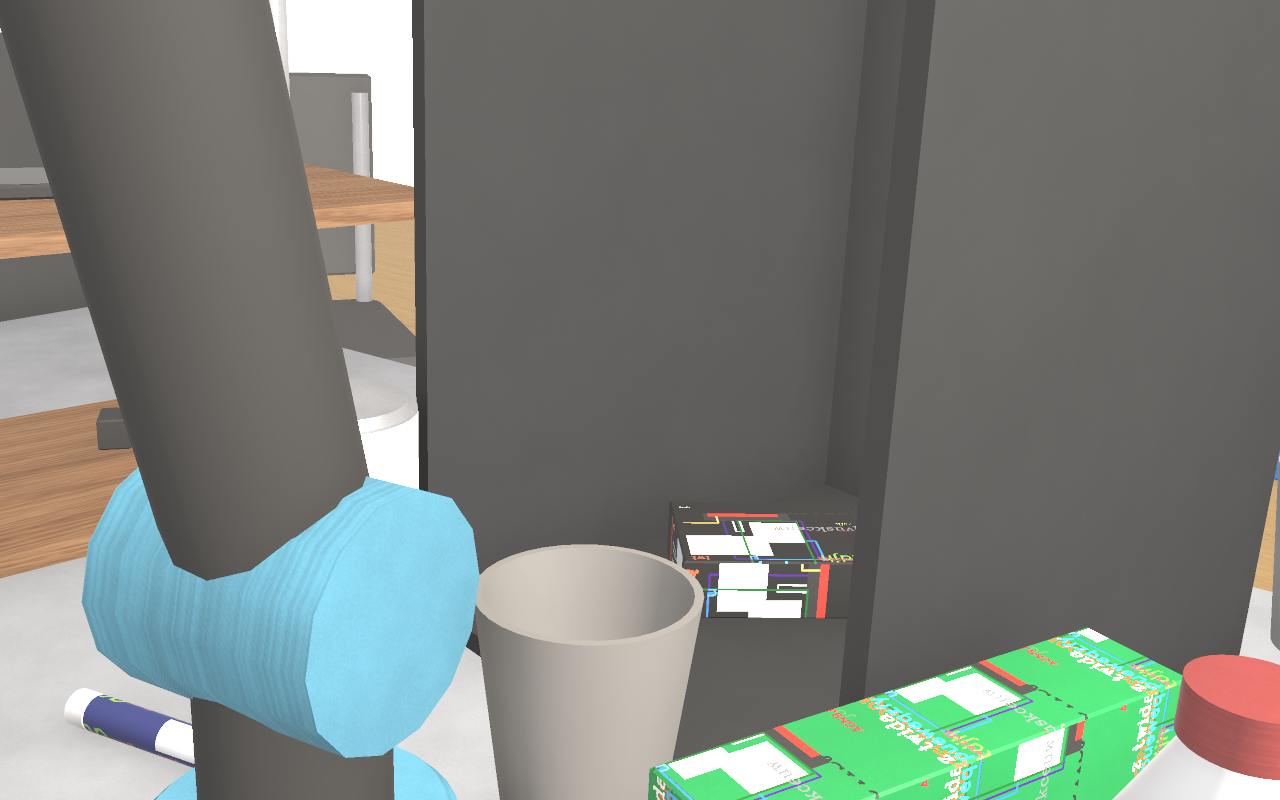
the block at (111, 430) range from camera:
76 centimetres
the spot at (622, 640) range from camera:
38 centimetres
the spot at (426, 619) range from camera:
36 centimetres
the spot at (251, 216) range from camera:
29 centimetres
